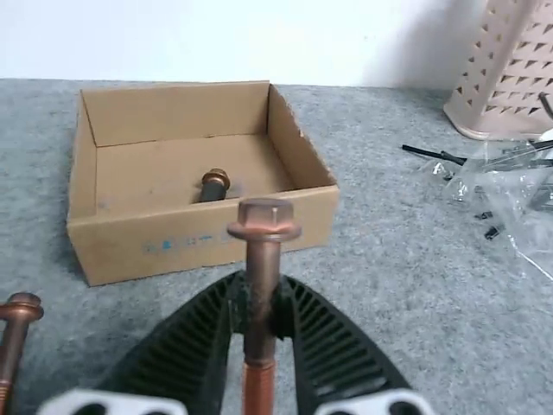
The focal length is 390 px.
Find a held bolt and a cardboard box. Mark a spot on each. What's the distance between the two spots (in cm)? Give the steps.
Held bolt: pixel (263, 223), depth ~ 11.1 cm
Cardboard box: pixel (200, 238), depth ~ 22.5 cm
Gap in the image plane ~ 4.5 cm
Depth gap = 22.5 - 11.1 = 11.4 cm
Straight-line distance = sqrt(gap in the image plane**2 + depth gap**2) = sqrt(4.5**2 + 11.4**2) = 12.3 cm
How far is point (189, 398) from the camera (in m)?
0.078
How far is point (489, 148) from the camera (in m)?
0.357
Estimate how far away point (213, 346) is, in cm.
9.3
